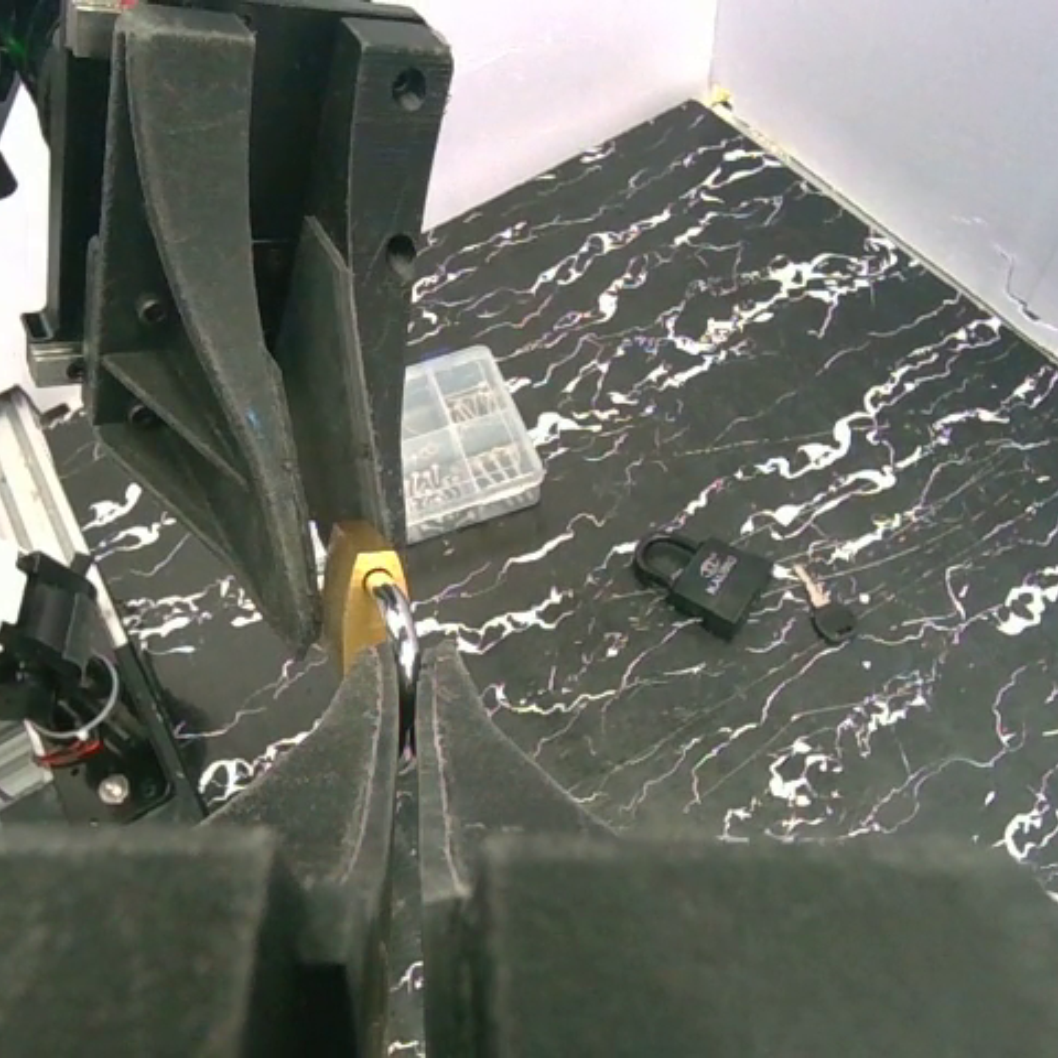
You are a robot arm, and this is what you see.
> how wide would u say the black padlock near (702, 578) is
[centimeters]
about 5.6 centimeters
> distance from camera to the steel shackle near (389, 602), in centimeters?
about 15.8 centimeters
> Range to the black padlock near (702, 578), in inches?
about 25.1 inches
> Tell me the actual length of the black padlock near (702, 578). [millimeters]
about 88 millimeters
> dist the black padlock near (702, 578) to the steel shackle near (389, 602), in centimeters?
about 51.6 centimeters
